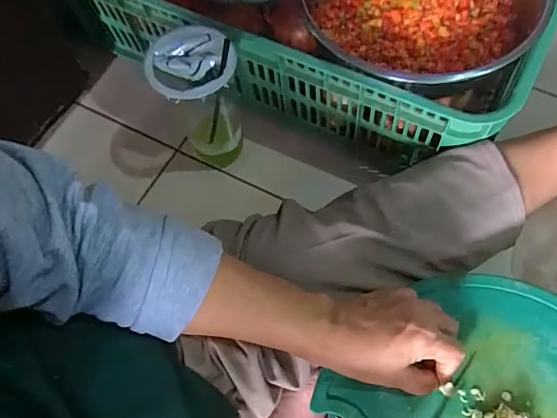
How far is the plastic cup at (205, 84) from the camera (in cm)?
50.5
